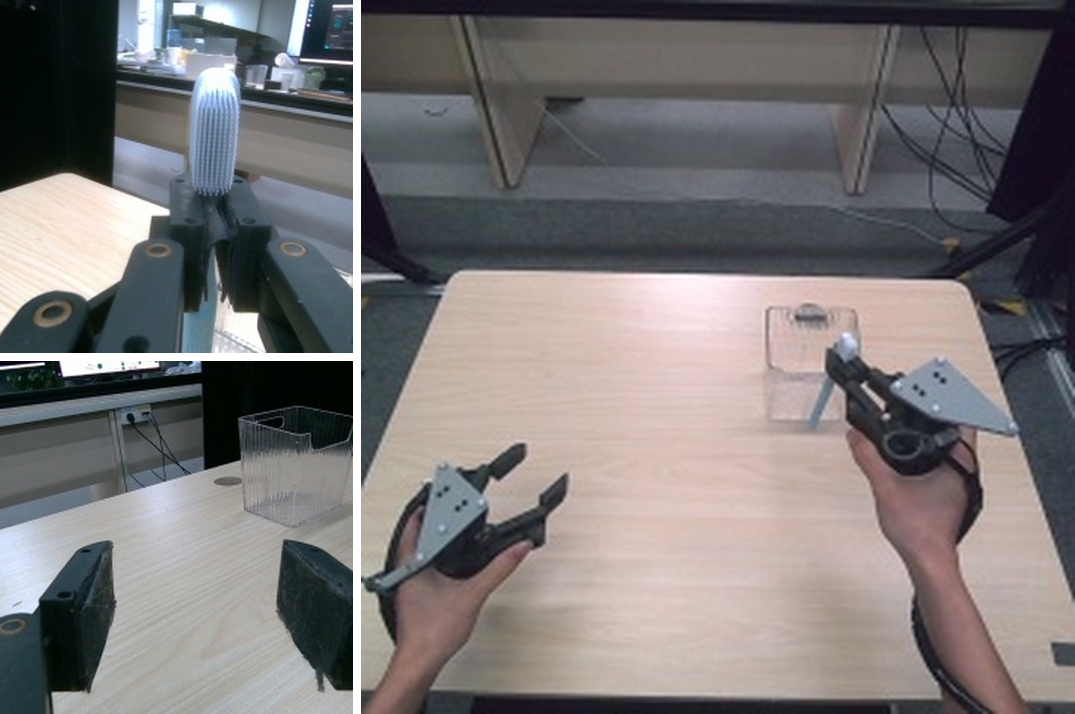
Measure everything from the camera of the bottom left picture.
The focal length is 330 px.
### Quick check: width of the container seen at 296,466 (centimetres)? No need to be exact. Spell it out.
Thirteen centimetres.

